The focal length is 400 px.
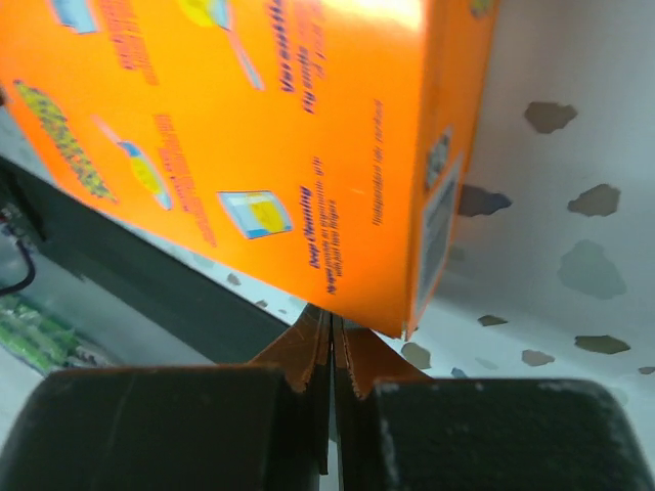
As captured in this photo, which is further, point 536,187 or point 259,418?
point 536,187

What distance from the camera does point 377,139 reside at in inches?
2.58

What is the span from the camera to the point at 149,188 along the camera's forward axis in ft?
0.379

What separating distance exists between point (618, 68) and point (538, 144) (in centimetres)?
2.1

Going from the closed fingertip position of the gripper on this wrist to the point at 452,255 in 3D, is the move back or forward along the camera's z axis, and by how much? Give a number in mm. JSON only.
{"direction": "back", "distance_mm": 20}

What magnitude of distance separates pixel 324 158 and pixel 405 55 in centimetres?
2.4

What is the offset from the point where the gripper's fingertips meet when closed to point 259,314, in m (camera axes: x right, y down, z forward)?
(-0.042, 0.018, 0.080)

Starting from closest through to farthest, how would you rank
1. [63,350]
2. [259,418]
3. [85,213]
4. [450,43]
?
1. [259,418]
2. [450,43]
3. [85,213]
4. [63,350]

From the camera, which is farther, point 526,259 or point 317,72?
point 526,259

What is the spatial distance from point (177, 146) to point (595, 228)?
10.4cm

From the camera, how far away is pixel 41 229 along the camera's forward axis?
34.7 cm

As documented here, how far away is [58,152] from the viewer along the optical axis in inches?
5.31

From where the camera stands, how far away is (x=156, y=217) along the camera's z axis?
0.414 feet

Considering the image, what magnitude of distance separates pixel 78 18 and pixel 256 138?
4.7cm

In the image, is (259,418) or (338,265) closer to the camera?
(259,418)

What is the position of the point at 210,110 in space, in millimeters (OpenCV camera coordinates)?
(-25, -29, 81)

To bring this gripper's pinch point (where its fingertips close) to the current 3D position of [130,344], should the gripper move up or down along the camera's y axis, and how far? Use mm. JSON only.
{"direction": "down", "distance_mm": 86}

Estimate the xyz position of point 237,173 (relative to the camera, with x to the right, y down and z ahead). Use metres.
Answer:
(-0.022, -0.017, 0.090)

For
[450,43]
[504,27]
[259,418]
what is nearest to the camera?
[259,418]

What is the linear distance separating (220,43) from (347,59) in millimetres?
25

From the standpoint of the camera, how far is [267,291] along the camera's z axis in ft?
0.692

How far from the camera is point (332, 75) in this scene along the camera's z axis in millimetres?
62

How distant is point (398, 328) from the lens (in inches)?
3.80

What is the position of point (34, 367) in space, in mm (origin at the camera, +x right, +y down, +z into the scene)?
(-439, 169, 580)

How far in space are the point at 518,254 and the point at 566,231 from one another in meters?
0.015

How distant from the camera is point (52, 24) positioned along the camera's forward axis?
90 millimetres

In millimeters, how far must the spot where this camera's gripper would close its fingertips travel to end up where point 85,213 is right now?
217
